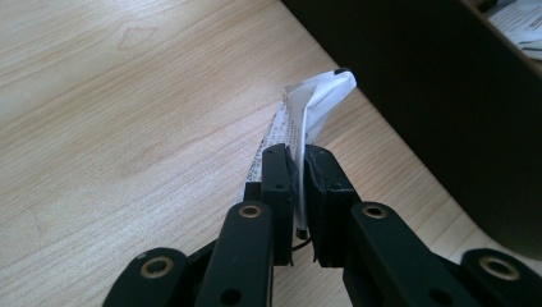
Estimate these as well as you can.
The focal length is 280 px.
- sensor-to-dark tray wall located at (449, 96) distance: 11 centimetres
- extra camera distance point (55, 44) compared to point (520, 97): 4 centimetres
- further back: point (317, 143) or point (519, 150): Point (317, 143)
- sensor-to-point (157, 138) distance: 12 centimetres
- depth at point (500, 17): 14 centimetres
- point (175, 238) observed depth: 11 centimetres
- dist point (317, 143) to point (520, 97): 7 centimetres
